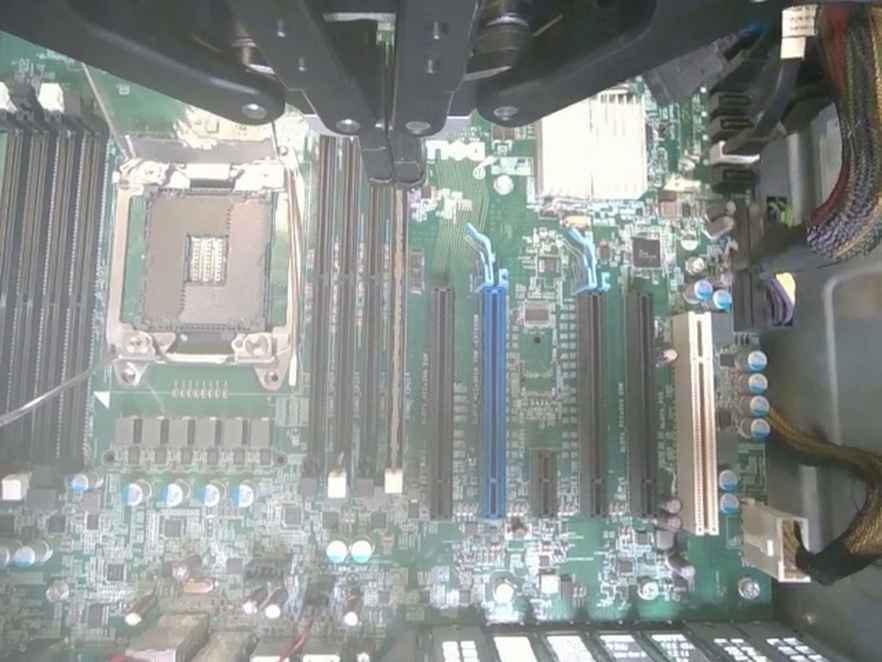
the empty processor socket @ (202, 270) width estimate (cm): 4.8
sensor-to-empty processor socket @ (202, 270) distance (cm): 21.7
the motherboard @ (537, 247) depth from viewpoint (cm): 22.7
